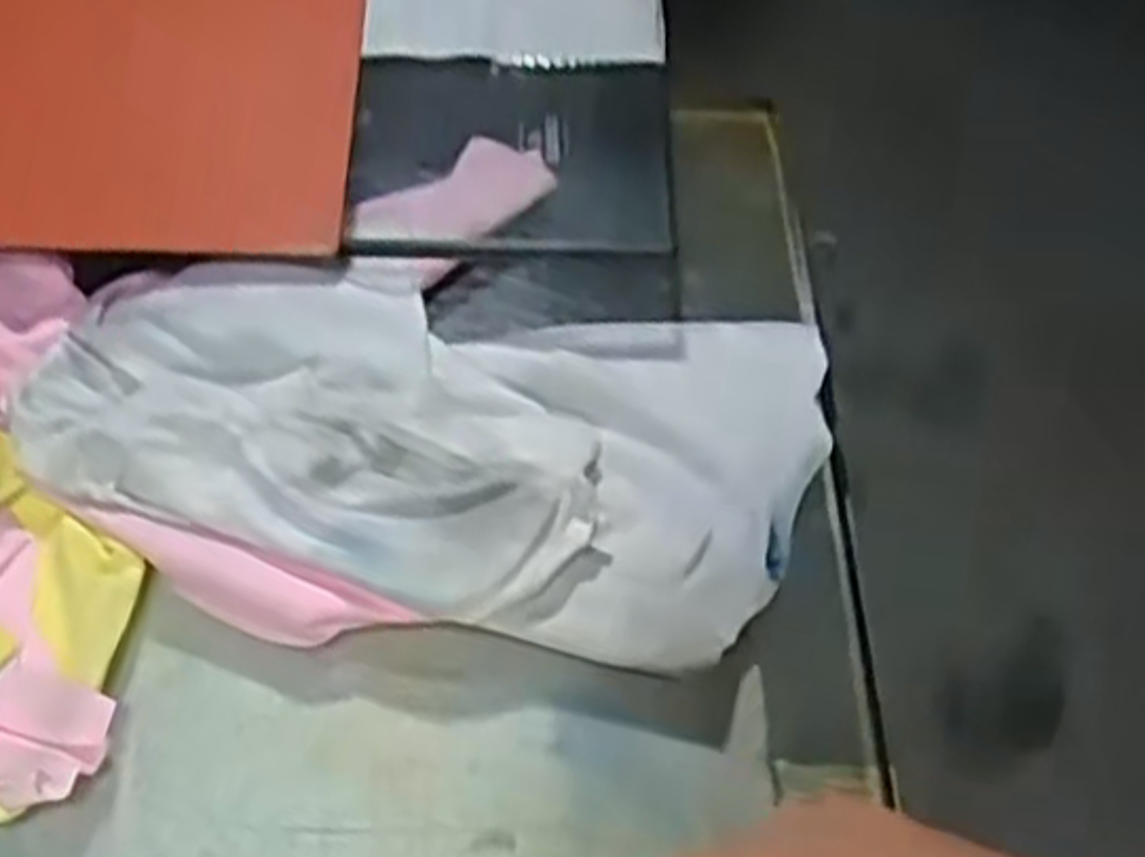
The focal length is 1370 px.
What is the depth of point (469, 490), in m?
0.355
